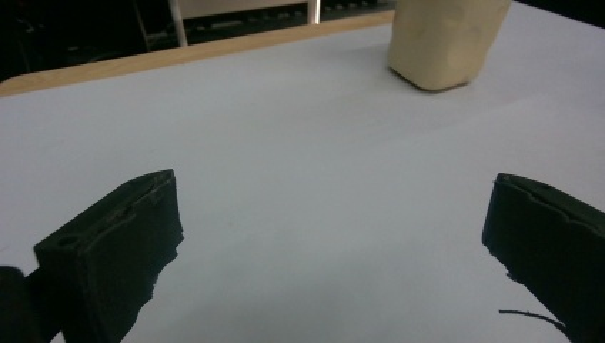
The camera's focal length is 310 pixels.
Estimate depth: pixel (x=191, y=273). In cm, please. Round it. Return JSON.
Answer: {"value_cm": 18}
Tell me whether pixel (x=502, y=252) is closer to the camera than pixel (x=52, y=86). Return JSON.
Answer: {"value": true}
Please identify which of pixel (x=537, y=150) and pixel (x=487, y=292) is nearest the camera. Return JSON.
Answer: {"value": "pixel (x=487, y=292)"}
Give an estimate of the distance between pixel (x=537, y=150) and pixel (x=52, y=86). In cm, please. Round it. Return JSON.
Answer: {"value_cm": 51}
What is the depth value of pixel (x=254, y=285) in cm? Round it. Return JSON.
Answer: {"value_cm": 18}
